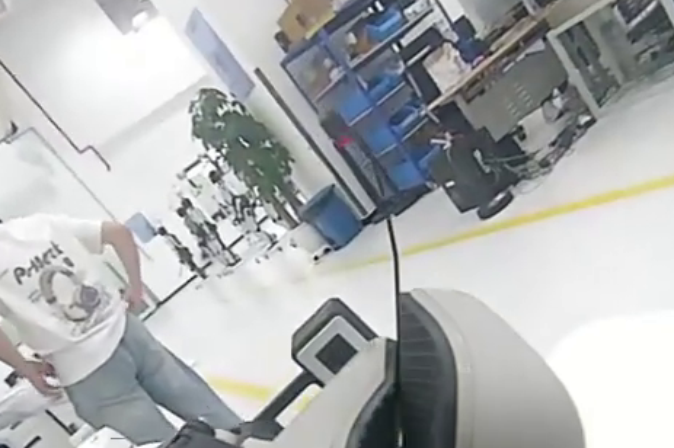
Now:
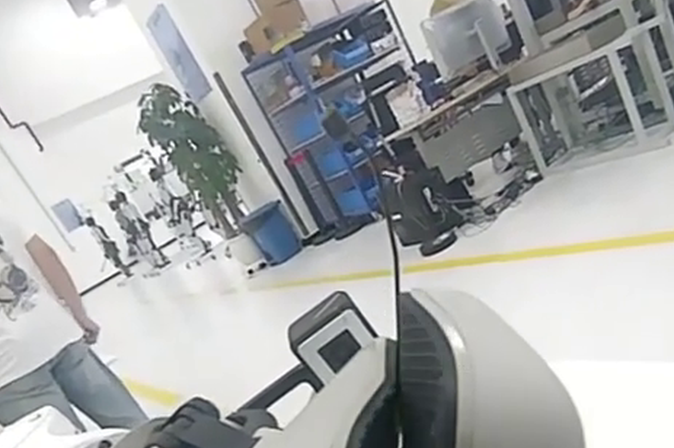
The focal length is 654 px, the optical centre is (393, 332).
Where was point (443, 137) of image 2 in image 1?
[487, 95]
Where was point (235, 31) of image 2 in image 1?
[269, 23]
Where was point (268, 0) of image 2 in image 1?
out of view
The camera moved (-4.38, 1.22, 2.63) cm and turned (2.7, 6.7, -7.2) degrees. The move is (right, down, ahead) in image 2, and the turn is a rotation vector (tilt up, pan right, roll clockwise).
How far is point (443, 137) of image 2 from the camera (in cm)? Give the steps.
In image 1: (487, 95)
Lens distortion: small
With the camera's turn undone = (487, 95) rotated by (-2.7, -6.7, 7.2) degrees = (435, 140)
Shift in x = 435 - 443 = -8 px, too small to triangulate
Depth ≈ 408.3 cm
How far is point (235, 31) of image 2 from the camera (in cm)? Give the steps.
In image 1: (269, 23)
Lens distortion: small
With the camera's turn undone = (269, 23) rotated by (-2.7, -6.7, 7.2) degrees = (230, 35)
Shift in x = 230 - 235 = -5 px, too small to triangulate
Depth ≈ 485.0 cm
